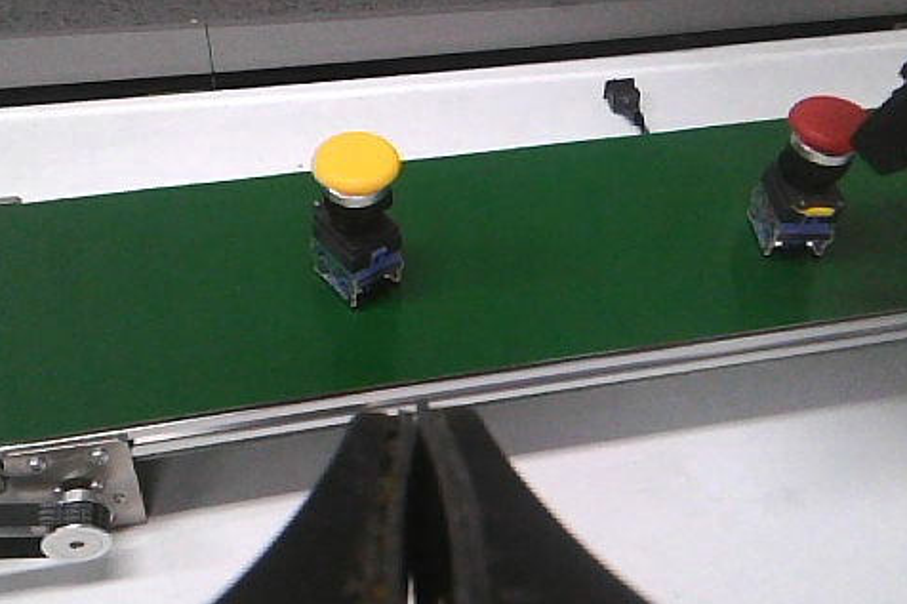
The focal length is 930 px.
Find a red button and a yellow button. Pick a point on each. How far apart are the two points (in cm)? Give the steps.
Red button: at (824, 122), depth: about 41.3 cm
Yellow button: at (359, 164), depth: about 38.3 cm
Difference in the image plane: about 20.4 cm
Depth difference = 41.3 - 38.3 = 3.0 cm
Total distance = sqrt(difference in the image plane^2 + depth difference^2) = sqrt(20.4^2 + 3.0^2) = 20.6 cm
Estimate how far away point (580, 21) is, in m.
0.686
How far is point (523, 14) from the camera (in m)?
0.670
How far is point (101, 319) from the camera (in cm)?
42.3
